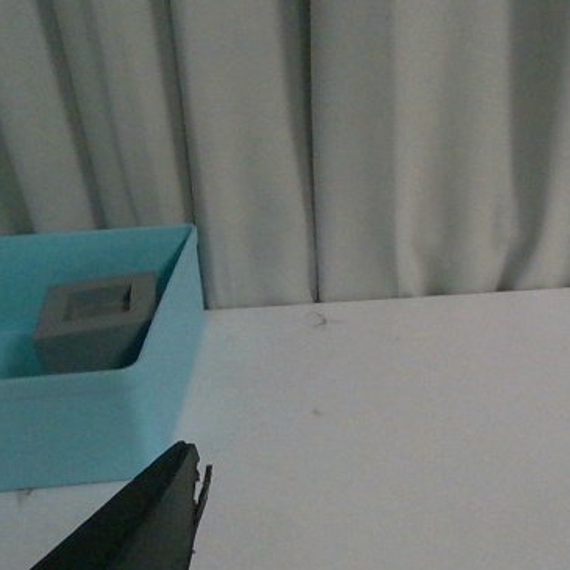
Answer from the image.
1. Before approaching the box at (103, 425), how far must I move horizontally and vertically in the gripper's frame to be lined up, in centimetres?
19.0 centimetres left, 20.7 centimetres down
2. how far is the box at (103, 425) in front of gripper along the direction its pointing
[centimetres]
24.4 centimetres
